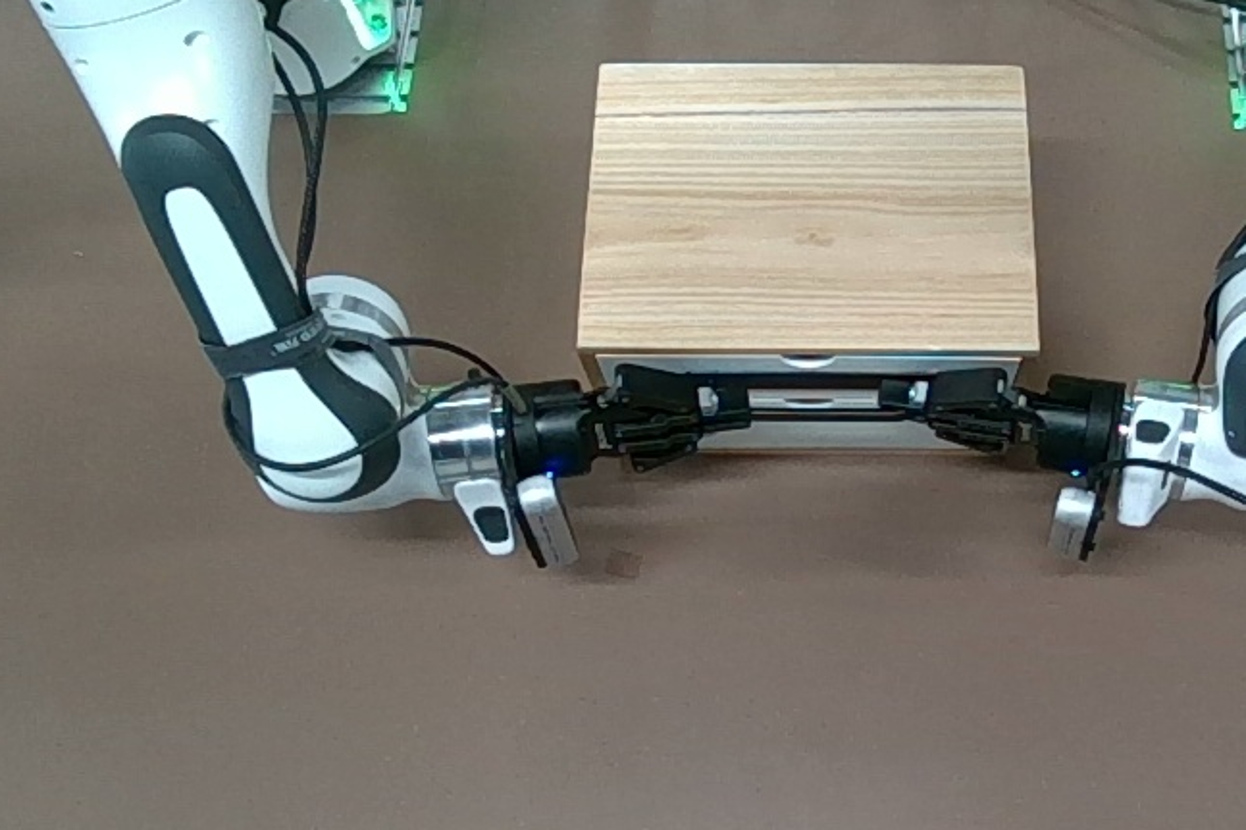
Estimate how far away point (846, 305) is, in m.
0.950
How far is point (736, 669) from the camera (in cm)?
108.3
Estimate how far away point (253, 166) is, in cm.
72.2
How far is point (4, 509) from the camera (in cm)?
113.0
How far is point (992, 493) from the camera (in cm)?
113.4
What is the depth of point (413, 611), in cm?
109.9
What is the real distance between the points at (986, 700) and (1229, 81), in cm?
69.4
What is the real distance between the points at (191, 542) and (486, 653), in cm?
28.9
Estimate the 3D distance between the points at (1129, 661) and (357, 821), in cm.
66.2
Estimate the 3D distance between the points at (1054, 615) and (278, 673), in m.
0.673
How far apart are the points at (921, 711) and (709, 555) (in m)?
0.231
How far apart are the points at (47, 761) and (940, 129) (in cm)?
90.6
